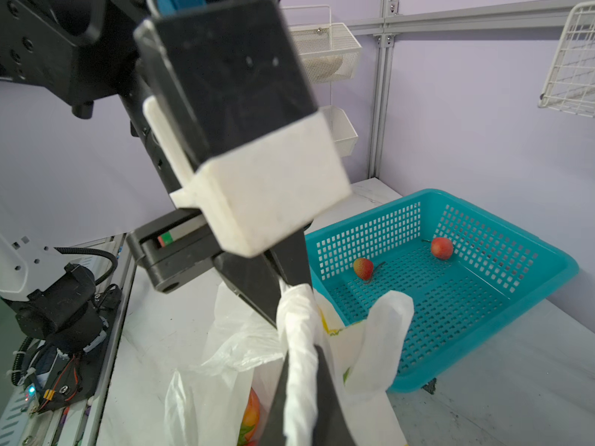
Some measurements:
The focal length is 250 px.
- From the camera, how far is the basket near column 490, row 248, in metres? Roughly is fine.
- 0.45 metres
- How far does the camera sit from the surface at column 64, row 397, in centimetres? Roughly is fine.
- 37 centimetres
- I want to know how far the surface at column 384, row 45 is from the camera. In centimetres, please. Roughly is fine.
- 64 centimetres
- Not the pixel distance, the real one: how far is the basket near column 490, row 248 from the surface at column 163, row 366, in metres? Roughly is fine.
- 0.59 metres
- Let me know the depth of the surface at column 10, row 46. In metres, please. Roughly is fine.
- 0.13 metres
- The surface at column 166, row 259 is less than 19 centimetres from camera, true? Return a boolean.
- true
